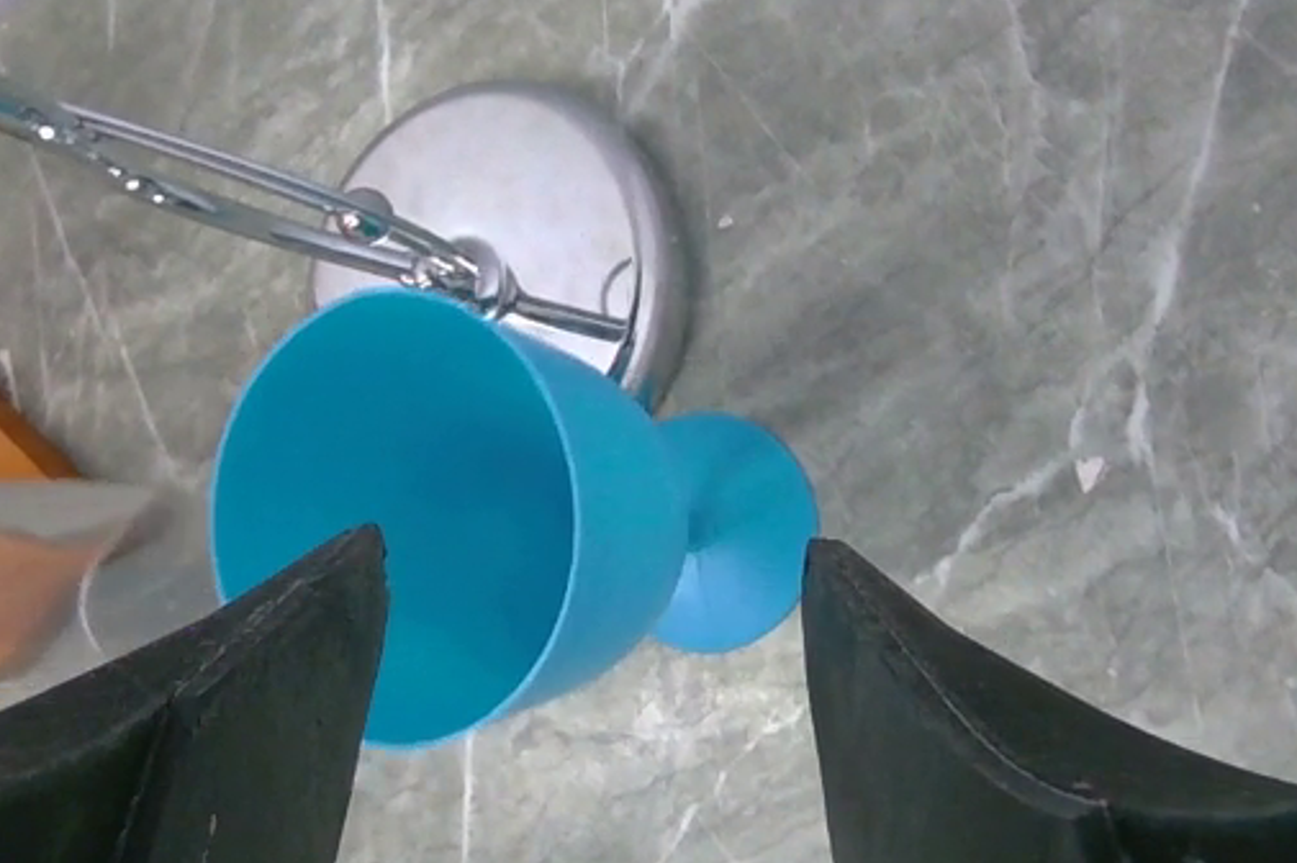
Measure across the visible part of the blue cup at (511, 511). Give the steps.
Physical size ≈ 7.7 cm
Edge pixels: (417, 745), (573, 360)
Apparent size = sqrt((573 - 417)^2 + (745 - 360)^2) = 415 px
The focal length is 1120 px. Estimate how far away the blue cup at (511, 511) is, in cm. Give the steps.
Distance from the camera = focal length * physical size / apparent size = 1120 * 7.7 / 415 = 20.8 cm
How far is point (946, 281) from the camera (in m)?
0.327
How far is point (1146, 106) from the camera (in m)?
0.307
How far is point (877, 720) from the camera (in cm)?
10.0
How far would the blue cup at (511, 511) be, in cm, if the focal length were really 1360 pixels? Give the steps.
Distance from the camera = focal length * physical size / apparent size = 1360 * 7.7 / 415 = 25.2 cm
